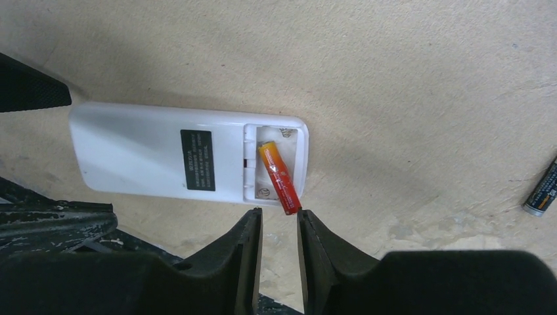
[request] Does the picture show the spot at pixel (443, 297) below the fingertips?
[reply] yes
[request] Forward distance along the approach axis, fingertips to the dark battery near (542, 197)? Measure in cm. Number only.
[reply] 1.6
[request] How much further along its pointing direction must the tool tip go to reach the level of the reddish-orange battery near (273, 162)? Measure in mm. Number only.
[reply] 25
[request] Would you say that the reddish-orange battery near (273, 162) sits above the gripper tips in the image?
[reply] yes
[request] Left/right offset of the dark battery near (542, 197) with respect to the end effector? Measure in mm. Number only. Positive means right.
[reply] 155
